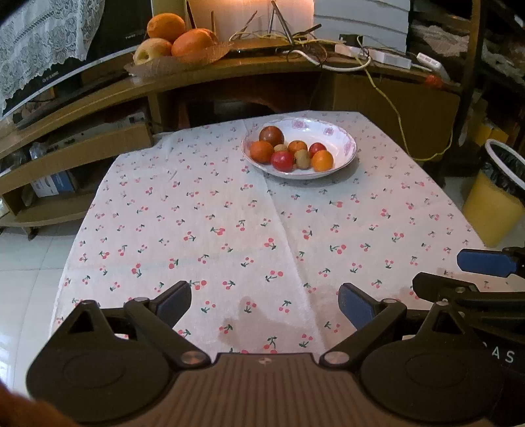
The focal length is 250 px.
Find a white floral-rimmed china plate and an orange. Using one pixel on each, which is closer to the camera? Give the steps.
White floral-rimmed china plate: at (310, 131), depth: about 41.9 cm
Orange: at (321, 160), depth: about 33.0 cm
Compare the depths: 33.0 < 41.9
Closer: orange
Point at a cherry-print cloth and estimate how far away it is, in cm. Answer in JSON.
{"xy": [265, 251], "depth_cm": 27.0}
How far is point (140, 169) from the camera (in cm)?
39.6
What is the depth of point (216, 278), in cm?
24.9
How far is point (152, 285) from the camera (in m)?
0.243
